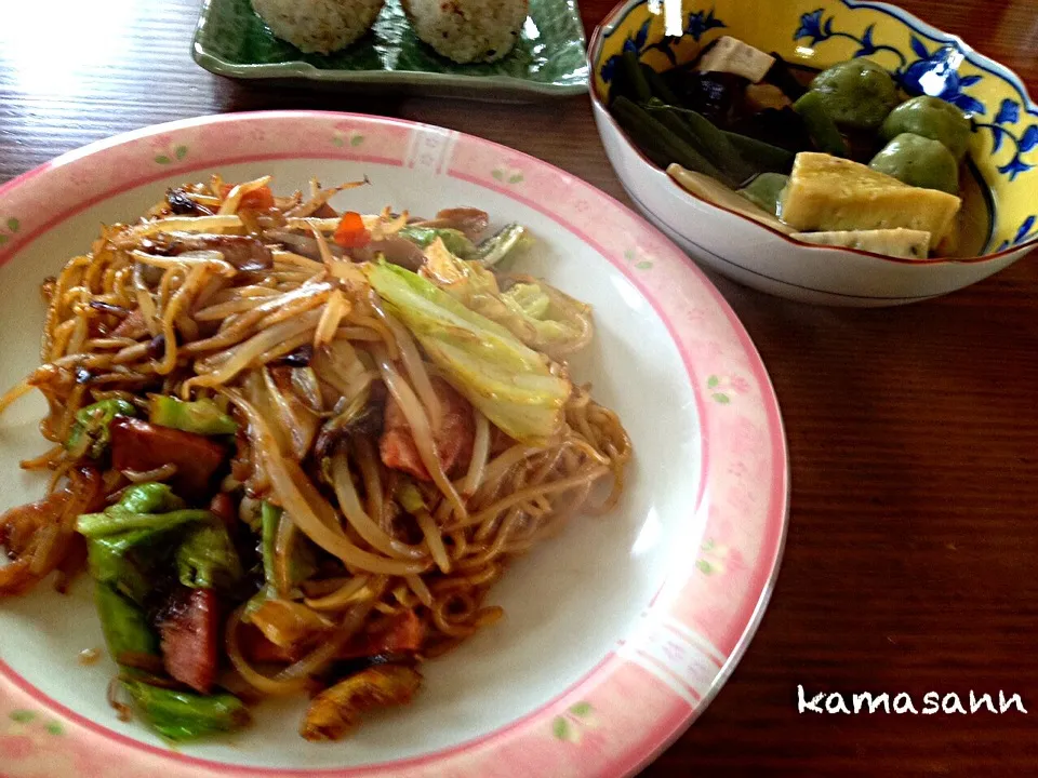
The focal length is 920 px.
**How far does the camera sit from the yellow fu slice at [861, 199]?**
approximately 280 millimeters

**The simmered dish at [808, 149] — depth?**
approximately 333 millimeters

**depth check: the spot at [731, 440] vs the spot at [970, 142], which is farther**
the spot at [970, 142]

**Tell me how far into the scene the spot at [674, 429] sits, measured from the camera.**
approximately 255 millimeters

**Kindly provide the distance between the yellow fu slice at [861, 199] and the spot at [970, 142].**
approximately 86 millimeters

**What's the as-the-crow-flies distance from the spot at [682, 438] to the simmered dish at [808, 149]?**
approximately 142 millimeters

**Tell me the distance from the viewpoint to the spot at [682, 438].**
approximately 252 millimeters

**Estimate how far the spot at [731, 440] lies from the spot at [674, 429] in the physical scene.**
approximately 18 millimeters

